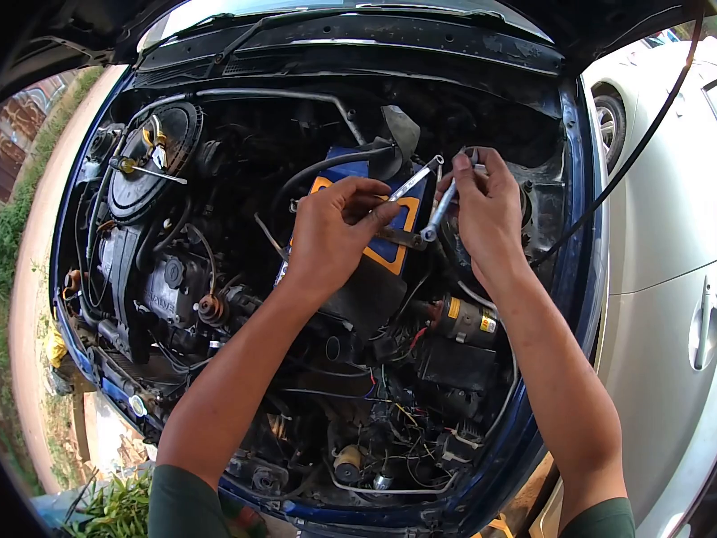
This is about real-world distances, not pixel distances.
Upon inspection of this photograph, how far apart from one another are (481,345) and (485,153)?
0.264 meters

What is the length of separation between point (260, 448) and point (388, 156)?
53.9cm

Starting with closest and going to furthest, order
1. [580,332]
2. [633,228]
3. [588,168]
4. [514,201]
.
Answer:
[514,201]
[580,332]
[588,168]
[633,228]

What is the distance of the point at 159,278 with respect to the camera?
1.510ft

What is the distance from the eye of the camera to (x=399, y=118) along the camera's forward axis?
1.135 feet

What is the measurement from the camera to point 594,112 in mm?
341

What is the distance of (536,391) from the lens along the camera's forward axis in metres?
0.206

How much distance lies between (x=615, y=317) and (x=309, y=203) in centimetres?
113.2

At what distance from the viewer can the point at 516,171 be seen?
1.254 feet

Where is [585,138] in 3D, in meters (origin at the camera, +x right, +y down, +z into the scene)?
(0.400, -0.237, 0.325)

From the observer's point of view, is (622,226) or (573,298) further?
(622,226)

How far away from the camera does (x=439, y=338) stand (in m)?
0.374

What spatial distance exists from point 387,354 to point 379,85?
0.444 metres

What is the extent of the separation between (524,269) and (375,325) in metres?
0.184

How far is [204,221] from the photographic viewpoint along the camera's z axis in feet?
1.509

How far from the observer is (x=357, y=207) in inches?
11.96

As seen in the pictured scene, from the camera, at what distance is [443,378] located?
364 millimetres

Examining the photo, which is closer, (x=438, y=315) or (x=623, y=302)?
(x=438, y=315)

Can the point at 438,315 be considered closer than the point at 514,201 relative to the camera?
No

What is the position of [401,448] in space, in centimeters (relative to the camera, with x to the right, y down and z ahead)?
(8.7, 40.1, 51.6)

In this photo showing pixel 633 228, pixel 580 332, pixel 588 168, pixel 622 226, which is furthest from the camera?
pixel 622 226

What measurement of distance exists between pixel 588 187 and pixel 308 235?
1.405 feet

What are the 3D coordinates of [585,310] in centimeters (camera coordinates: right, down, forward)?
(32.3, 6.1, 29.2)
